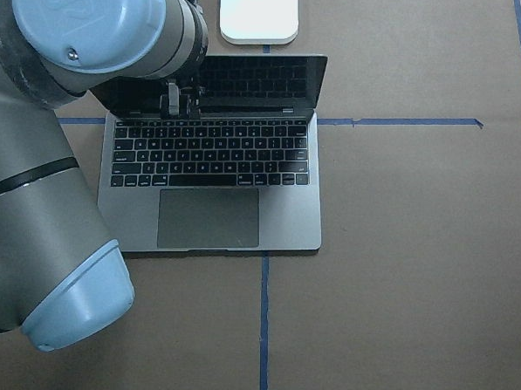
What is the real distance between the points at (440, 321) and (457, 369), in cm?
6.3
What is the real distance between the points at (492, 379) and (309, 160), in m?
0.374
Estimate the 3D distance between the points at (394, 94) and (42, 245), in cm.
65.4
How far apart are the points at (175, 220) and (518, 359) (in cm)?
48.4
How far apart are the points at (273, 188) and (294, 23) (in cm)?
27.2
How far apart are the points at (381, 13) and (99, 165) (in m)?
0.497
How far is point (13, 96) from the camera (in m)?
0.373
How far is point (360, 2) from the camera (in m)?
0.978
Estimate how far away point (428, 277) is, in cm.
81.9
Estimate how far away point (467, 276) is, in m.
0.821
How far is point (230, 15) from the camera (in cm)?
93.6
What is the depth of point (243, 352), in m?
0.783
